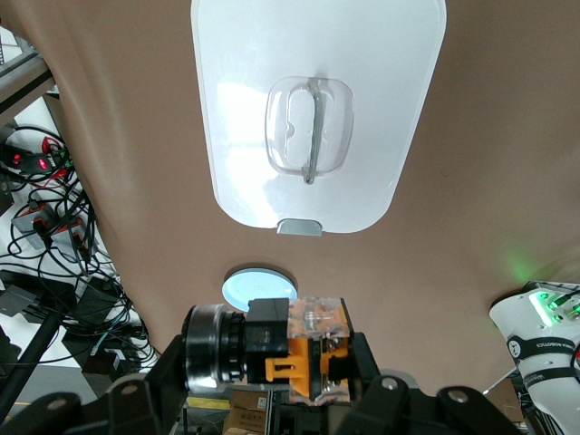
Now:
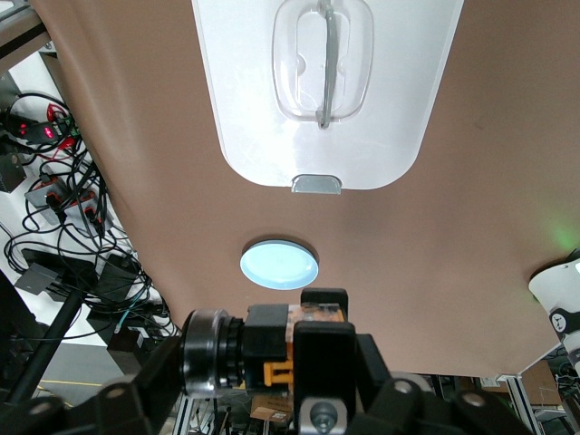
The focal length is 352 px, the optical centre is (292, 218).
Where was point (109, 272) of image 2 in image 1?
[89, 295]
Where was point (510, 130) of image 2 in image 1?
[471, 179]
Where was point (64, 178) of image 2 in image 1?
[53, 204]
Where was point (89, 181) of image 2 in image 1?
[78, 209]
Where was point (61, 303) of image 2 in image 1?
[37, 325]
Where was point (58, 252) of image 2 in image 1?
[38, 274]
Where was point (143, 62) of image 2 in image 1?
[142, 106]
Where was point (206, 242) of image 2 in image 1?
[189, 268]
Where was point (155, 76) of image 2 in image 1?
[152, 119]
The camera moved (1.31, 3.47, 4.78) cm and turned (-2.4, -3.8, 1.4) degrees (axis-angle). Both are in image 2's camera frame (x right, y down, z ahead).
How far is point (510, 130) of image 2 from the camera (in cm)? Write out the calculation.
In image 1: (471, 179)
Lens distortion: small
Corrected for the turn = (471, 179) rotated by (2.4, 3.8, -1.4) degrees = (501, 157)
Disparity in y = 157 - 130 = 27 px
Pixels from centre = 157 - 218 = -61 px
Depth = (focal length * move down - pixels from centre * move ahead) / disparity = (352 * 3.47 - (-61) * 4.78) / 27 = (1221.44 - (-291.58)) / 27 = 1513.02 / 27 = 56.0 cm
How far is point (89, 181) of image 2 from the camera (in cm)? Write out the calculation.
In image 1: (78, 209)
Lens distortion: small
Corrected for the turn = (78, 209) rotated by (2.4, 3.8, -1.4) degrees = (108, 200)
Disparity in x = 108 - 89 = 19 px
Pixels from centre = 108 - 292 = -184 px
Depth = (focal length * move right - pixels from centre * move ahead) / disparity = (352 * 1.31 - (-184) * 4.78) / 19 = (461.12 - (-879.52)) / 19 = 1340.64 / 19 = 70.6 cm
